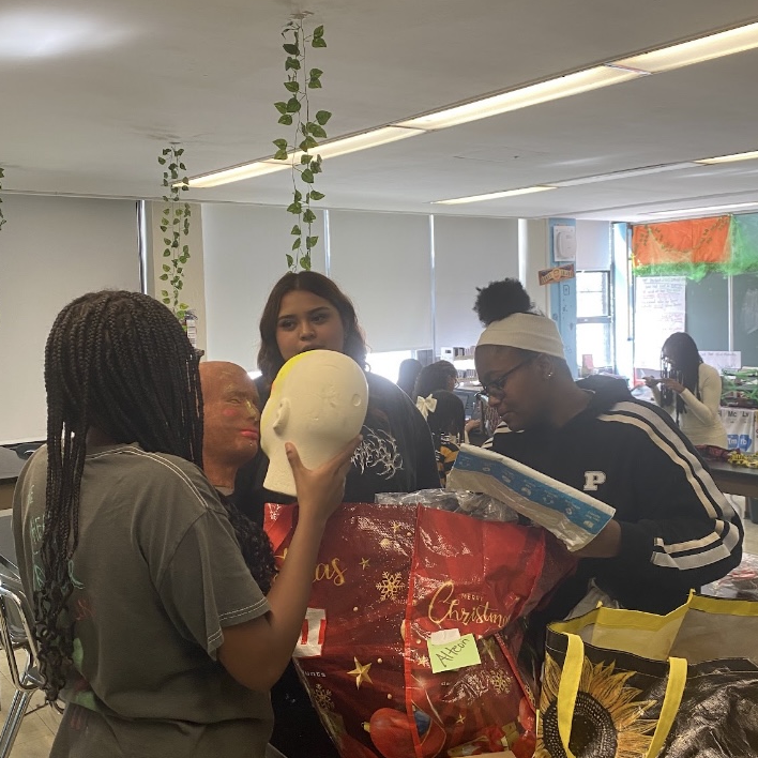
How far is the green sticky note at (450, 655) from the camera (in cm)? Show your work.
Edges: (428, 656), (477, 645)
Physical size ≈ 7.0 cm
Size in pixels = √((477 - 428)² + (656 - 645)²) = 50 px
Focal length ≈ 840 px
Depth = focal length × physical size / size in pixels = 840 × 7.0 / 50 = 117.6 cm
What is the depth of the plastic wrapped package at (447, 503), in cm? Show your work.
Edges: (377, 495), (518, 517)
Physical size ≈ 23.6 cm
Size in pixels = √((518 - 377)² + (517 - 495)²) = 143 px
Depth = focal length × physical size / size in pixels = 840 × 23.6 / 143 = 138.6 cm
